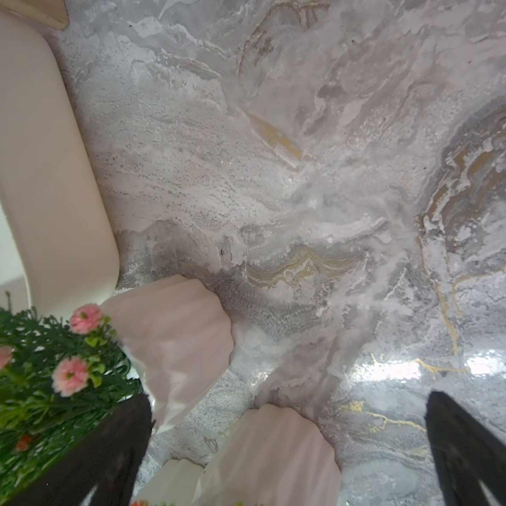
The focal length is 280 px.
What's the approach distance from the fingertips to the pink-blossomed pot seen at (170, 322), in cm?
7.7 centimeters
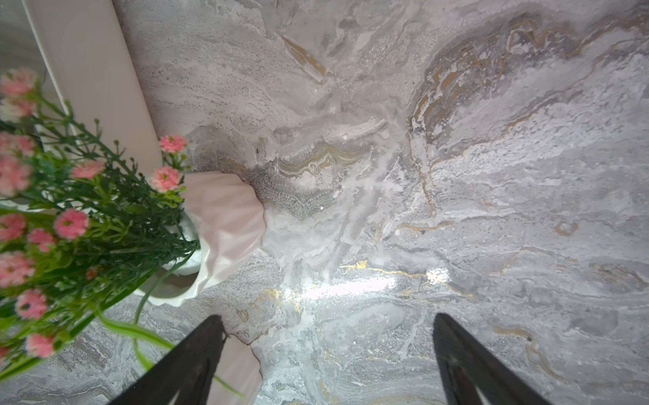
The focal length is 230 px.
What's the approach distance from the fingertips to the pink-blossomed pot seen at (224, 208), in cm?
8.7 centimeters
